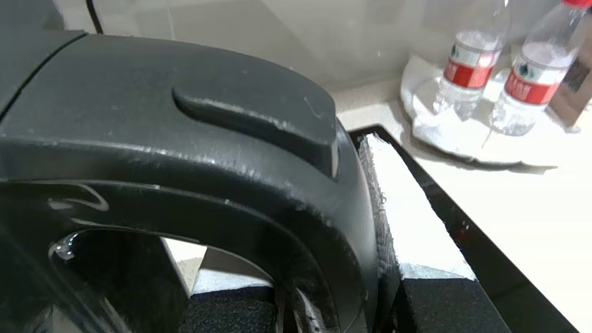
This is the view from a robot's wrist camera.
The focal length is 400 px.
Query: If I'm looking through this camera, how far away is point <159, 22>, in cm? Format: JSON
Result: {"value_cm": 46.5}
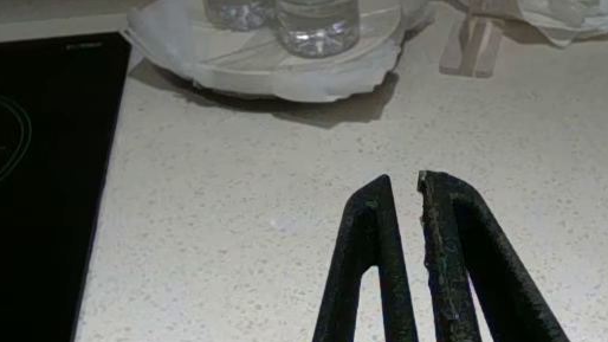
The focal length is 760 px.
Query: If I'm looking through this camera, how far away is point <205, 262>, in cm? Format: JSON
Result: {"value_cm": 47.0}
